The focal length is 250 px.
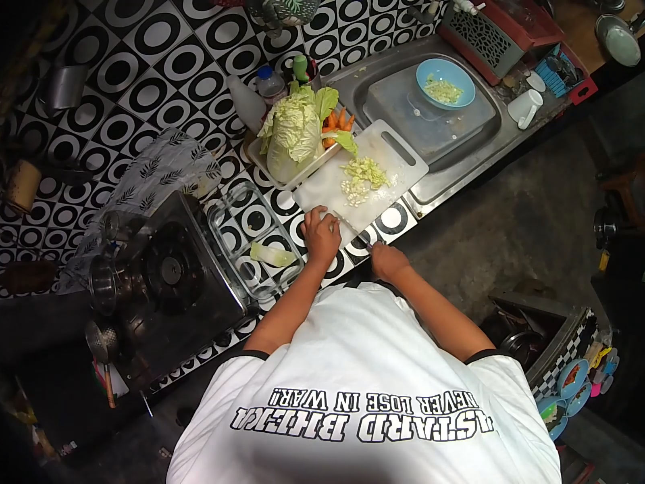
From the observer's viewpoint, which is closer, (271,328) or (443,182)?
(271,328)

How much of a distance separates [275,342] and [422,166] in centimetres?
53.8

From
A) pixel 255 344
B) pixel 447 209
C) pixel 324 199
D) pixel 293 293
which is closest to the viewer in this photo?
pixel 255 344

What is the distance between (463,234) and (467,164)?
2.900 feet

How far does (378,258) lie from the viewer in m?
0.555

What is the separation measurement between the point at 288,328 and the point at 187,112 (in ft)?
1.724

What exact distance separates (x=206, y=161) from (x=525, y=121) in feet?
3.339

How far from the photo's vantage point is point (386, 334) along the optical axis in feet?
1.065

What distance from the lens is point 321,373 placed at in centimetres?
25.0

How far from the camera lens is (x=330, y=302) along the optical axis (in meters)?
0.450

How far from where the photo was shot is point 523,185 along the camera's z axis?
132.0cm

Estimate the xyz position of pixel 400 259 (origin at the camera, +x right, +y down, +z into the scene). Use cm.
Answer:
(17.0, 3.9, 52.3)

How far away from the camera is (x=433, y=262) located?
1.386m

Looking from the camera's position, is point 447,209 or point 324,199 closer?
point 324,199

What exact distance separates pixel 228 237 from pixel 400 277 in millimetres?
460

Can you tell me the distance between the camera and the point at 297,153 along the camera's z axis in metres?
0.478

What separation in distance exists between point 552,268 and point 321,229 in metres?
1.871

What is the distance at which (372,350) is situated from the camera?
0.290 meters

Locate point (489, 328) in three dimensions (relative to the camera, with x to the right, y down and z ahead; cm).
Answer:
(98.2, 52.0, 116.7)

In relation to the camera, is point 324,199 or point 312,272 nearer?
point 312,272

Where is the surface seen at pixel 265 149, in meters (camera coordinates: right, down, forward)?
(-0.142, -0.222, 0.561)

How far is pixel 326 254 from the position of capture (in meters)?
0.550

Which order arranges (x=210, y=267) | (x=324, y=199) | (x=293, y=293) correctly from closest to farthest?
(x=293, y=293)
(x=210, y=267)
(x=324, y=199)
